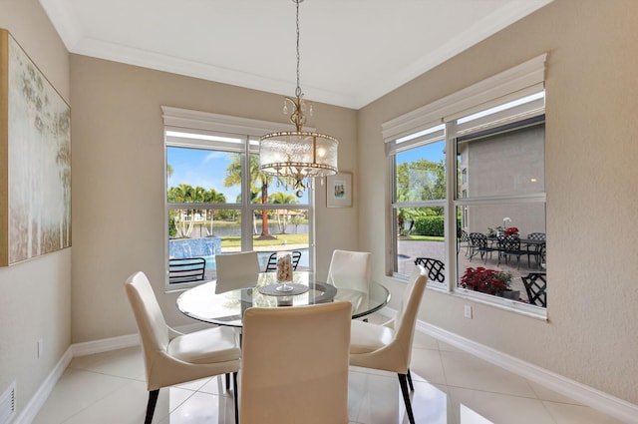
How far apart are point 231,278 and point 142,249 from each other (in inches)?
40.9

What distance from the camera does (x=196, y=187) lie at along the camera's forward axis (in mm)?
3303

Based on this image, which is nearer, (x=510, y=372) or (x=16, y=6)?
(x=16, y=6)

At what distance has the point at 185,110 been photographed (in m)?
3.12

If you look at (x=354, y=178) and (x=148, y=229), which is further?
(x=354, y=178)

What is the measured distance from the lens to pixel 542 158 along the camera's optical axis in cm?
229

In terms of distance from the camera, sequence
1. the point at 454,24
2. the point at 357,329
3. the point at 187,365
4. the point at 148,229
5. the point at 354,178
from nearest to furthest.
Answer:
the point at 187,365
the point at 357,329
the point at 454,24
the point at 148,229
the point at 354,178

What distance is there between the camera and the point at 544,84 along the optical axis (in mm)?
2178

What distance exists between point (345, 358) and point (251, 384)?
40cm

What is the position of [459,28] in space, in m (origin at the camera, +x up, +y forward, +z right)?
(1.57, 2.58, 1.20)

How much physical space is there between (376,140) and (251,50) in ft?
5.95

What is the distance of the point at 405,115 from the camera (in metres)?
3.36

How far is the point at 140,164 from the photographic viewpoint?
2971 millimetres

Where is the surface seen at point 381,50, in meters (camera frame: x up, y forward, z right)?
(1.57, 2.93, 0.61)

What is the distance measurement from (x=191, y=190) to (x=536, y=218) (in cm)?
323

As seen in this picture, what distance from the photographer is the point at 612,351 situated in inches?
73.3

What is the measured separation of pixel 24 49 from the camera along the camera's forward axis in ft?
6.08

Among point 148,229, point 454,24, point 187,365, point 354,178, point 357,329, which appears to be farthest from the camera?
point 354,178

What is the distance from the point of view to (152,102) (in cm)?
301

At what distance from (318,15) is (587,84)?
195cm

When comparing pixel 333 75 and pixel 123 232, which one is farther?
pixel 333 75

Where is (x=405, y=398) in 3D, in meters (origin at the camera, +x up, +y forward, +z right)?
(-1.07, 1.74, 0.50)

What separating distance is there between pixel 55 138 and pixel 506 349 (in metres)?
3.85
